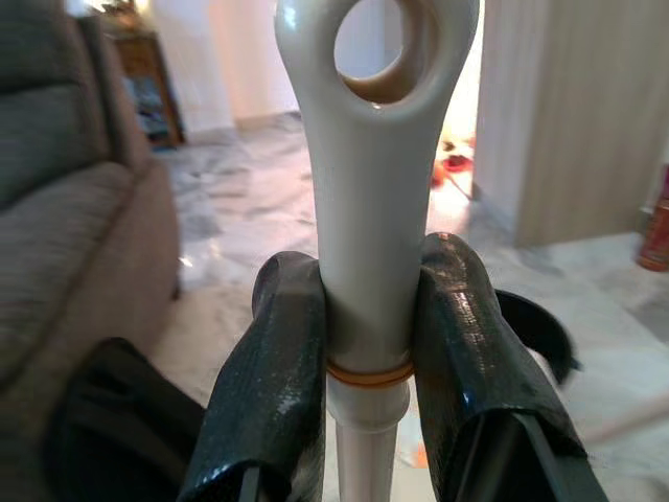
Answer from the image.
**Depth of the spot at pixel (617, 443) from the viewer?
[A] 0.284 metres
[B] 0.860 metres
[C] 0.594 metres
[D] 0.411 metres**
[B] 0.860 metres

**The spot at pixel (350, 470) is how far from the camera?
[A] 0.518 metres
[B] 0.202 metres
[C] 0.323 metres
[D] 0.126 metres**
[D] 0.126 metres

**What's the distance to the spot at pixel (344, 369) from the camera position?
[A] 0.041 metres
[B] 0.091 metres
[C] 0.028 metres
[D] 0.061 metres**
[B] 0.091 metres

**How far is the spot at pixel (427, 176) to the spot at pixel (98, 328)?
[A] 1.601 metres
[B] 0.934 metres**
[B] 0.934 metres

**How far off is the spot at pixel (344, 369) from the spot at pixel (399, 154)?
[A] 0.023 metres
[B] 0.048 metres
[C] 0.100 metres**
[B] 0.048 metres

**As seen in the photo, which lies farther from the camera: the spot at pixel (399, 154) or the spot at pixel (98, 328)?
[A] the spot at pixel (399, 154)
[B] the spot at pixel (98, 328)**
[B] the spot at pixel (98, 328)

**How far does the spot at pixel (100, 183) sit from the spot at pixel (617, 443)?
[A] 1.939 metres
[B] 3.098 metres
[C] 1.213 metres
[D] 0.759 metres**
[C] 1.213 metres

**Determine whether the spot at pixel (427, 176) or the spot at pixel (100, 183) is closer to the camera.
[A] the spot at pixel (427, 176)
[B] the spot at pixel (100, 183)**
[A] the spot at pixel (427, 176)

